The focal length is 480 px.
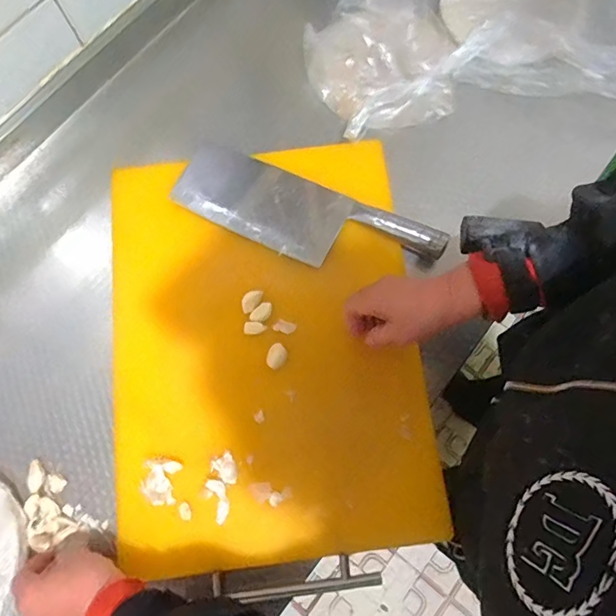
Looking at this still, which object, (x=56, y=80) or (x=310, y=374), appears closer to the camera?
(x=310, y=374)

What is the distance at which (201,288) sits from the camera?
0.544 meters

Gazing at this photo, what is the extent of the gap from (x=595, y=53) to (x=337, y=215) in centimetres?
37.7

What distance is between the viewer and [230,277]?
0.548 metres

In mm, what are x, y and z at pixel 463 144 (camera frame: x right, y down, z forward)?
(194, -204, 592)

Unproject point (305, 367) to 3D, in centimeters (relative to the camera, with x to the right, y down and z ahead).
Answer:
(-0.2, 6.5, 52.1)

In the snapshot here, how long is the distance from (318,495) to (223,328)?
0.673 ft

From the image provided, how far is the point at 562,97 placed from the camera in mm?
592

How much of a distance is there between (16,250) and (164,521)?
1.276 ft

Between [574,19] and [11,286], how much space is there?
2.573 ft

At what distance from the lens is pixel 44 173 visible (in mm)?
612

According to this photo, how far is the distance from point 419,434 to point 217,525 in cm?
22.5

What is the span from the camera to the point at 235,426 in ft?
1.656

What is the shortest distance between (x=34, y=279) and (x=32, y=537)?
0.312 meters

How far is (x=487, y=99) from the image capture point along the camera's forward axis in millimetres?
608

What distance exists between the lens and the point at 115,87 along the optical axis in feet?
2.116

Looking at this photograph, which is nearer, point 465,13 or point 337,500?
point 337,500

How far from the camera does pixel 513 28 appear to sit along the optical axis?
59.9 cm

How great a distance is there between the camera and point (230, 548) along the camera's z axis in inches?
18.60

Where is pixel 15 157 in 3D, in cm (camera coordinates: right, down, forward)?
(-36.1, -18.6, 58.8)

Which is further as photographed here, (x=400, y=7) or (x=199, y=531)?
(x=400, y=7)
